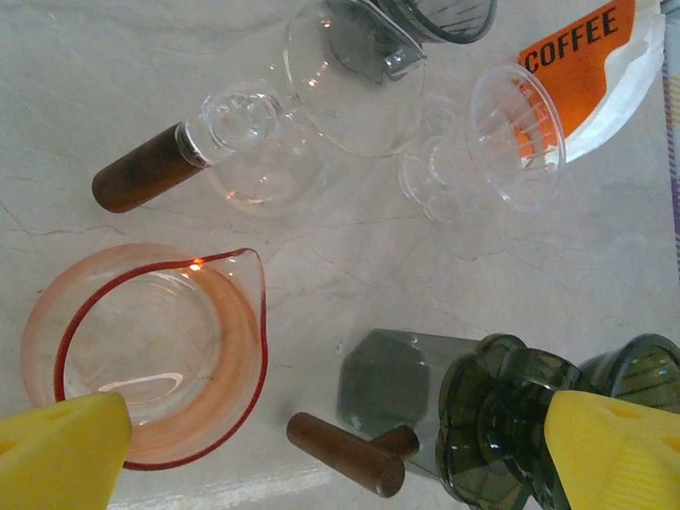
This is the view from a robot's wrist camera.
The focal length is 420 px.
Query: If a robot asked for the item further left, in the camera's view, chose wrongly, which did it take, the dripper or the brown wooden handle?
Result: the dripper
Query: Moving from the dripper to the brown wooden handle, does the horizontal pixel coordinate increase?
Result: no
Query: Does hugging the left side of the frame give more or less clearance from the coffee bag near <590, 64> than hugging the right side?
Result: more
